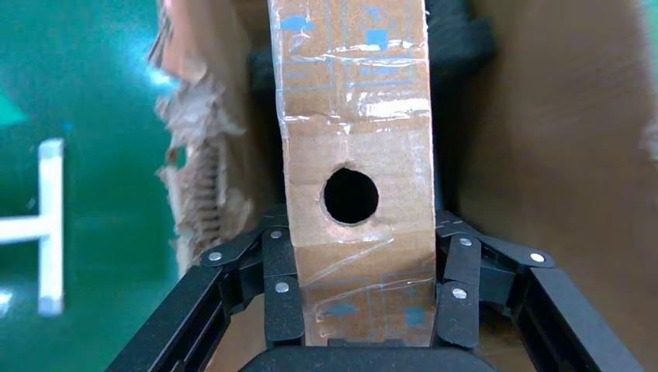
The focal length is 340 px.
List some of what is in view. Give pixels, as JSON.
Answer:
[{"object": "box", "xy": [356, 132]}]

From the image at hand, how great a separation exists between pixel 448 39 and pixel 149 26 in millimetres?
341

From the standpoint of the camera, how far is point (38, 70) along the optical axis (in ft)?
1.326

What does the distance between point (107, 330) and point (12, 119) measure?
11.26 inches

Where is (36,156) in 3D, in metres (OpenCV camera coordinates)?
(-0.362, -0.041, 0.412)

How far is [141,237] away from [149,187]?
0.064 meters

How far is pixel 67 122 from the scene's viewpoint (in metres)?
0.409

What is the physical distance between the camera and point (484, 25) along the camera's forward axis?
333 mm

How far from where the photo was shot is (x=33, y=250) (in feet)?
1.387

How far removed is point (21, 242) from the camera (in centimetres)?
42.2

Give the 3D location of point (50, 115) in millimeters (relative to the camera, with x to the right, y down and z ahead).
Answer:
(-341, -91, 408)

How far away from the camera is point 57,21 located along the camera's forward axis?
40.0cm

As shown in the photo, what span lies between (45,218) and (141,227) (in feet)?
0.404

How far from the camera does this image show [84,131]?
409 mm

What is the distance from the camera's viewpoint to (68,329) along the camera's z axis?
1.411 feet
